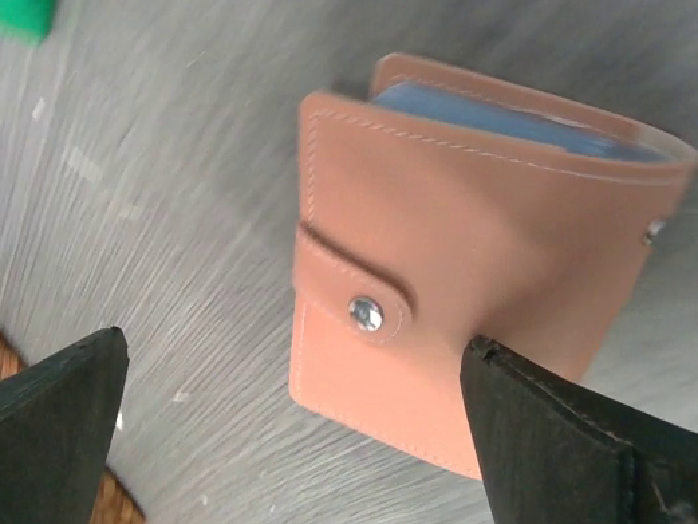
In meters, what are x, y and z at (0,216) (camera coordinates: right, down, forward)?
(-0.157, -0.021, 0.249)

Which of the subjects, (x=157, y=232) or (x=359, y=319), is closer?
(x=359, y=319)

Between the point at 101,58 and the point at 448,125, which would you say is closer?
the point at 448,125

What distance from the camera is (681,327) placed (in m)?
0.144

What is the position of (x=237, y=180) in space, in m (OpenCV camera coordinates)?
(-0.035, -0.025, 0.180)

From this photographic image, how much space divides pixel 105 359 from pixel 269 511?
17.8cm

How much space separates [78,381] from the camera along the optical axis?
0.113 meters

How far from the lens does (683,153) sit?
12.2 cm

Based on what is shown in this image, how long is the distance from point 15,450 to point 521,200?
0.337 ft

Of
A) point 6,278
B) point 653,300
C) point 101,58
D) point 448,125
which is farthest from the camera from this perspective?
point 6,278

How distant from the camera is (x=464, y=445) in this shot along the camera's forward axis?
0.536 feet

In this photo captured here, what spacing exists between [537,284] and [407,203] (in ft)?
0.108

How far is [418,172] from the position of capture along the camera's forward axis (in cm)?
12.6

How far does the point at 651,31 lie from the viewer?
0.117 metres

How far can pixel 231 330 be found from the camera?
0.717 feet

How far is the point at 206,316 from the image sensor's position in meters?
0.221

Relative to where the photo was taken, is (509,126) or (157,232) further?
(157,232)

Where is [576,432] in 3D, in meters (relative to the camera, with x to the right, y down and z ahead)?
(0.034, 0.026, 0.089)

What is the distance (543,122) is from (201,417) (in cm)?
19.9

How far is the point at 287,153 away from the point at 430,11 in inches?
2.21

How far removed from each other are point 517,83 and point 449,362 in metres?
0.068

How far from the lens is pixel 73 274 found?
24.7 cm

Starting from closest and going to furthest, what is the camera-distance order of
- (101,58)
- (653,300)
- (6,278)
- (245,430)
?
1. (653,300)
2. (101,58)
3. (245,430)
4. (6,278)
